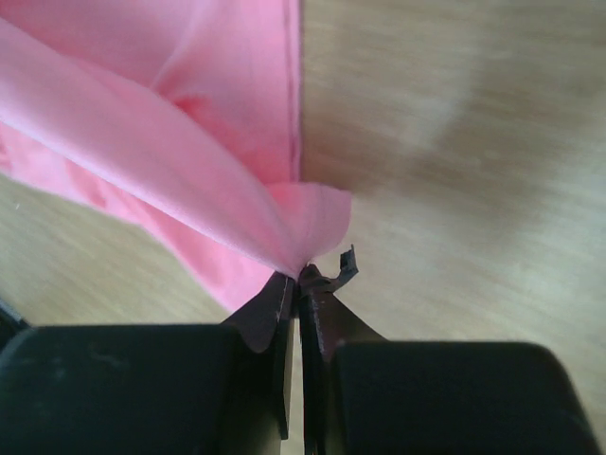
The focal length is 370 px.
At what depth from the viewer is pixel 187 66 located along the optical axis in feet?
0.693

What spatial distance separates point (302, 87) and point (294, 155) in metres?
0.035

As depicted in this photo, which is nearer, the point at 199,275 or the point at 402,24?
the point at 402,24

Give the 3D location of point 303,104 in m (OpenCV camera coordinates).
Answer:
(-0.001, -0.063, 0.191)

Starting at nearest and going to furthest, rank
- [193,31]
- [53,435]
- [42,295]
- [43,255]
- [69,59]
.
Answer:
[53,435], [193,31], [69,59], [43,255], [42,295]

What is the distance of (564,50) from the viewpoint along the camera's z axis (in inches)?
5.18

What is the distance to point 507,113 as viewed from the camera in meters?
0.147

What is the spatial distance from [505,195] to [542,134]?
2.8 cm

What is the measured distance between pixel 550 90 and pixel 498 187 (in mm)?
41

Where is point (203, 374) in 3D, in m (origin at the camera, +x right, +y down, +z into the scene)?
(-0.009, 0.013, 0.032)

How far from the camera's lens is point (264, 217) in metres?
0.171

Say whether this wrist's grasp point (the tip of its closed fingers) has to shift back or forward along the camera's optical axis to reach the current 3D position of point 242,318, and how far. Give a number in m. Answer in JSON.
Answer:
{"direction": "back", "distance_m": 0.060}

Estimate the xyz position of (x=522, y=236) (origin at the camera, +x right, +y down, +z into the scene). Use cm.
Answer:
(9.5, 0.4, 16.1)

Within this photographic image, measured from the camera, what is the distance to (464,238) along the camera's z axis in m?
0.174

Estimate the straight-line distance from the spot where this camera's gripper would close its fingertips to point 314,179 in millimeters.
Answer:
70

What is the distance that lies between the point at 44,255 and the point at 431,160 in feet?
1.463

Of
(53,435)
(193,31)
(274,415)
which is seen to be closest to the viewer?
(53,435)

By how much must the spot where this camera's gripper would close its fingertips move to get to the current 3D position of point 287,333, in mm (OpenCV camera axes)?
(-1, 5, -70)

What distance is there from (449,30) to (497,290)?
4.59 inches

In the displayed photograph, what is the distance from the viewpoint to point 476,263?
0.574 ft

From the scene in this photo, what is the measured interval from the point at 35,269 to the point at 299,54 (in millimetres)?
449

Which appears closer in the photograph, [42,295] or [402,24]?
[402,24]

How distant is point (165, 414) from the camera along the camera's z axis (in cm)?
3.0

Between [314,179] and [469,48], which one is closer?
[469,48]

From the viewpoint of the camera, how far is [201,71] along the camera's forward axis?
0.684 feet

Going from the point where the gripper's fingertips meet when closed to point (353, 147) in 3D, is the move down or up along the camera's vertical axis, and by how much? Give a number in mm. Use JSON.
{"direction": "up", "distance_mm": 58}

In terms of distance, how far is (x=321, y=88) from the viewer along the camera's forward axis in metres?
0.183
